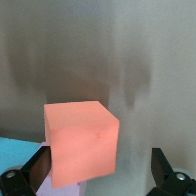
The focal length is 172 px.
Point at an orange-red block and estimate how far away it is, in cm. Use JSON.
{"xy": [82, 145], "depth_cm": 15.2}
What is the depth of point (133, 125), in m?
0.22
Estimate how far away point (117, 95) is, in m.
0.21
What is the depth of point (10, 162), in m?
0.19
